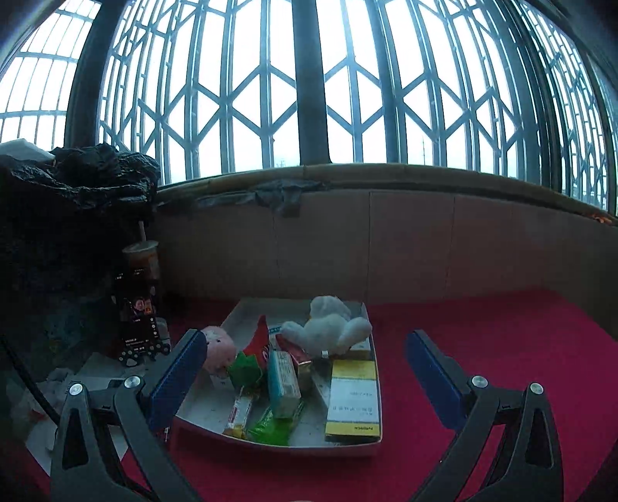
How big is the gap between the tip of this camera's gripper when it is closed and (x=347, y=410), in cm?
15.4

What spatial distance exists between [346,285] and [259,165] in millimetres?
431

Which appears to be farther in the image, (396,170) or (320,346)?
(396,170)

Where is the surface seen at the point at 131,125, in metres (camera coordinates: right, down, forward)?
(-0.678, -0.532, 0.624)

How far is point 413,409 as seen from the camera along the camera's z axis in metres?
0.248

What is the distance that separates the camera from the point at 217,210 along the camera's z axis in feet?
1.578

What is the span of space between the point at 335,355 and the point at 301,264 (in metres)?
0.245

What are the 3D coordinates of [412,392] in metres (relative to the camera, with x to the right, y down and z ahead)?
(0.151, 0.185, 0.277)

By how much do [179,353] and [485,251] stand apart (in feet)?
2.021

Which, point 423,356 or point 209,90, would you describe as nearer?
point 423,356

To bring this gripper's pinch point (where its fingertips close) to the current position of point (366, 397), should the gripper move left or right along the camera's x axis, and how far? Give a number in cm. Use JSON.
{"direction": "right", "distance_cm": 6.8}

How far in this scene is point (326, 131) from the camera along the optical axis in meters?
0.515

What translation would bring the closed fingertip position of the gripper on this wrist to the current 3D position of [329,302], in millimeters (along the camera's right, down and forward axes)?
(33, 21, 192)

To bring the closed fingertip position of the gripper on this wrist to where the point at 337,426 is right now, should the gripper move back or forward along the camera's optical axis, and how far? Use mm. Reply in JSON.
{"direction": "forward", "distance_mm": 65}

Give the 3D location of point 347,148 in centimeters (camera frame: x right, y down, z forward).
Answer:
(12.0, -32.7, 62.3)

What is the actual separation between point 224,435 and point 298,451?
0.080 m

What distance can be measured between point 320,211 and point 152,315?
373 millimetres

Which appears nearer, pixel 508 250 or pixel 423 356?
pixel 423 356

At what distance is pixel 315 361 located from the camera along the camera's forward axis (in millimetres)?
304

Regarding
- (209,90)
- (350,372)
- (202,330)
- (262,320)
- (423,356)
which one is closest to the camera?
(423,356)

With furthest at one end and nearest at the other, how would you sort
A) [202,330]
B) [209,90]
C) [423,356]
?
[209,90]
[202,330]
[423,356]

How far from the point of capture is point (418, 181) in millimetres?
458

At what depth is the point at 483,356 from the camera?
0.306m

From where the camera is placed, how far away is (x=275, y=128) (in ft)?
2.017

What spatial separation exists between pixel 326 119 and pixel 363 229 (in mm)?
292

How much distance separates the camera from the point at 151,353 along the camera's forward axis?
318 millimetres

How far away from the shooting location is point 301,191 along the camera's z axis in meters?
0.458
